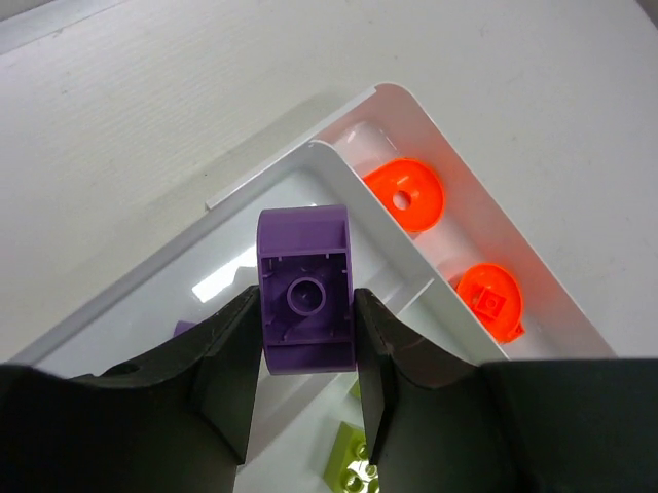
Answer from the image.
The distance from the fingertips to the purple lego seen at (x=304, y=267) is 1.4 cm.
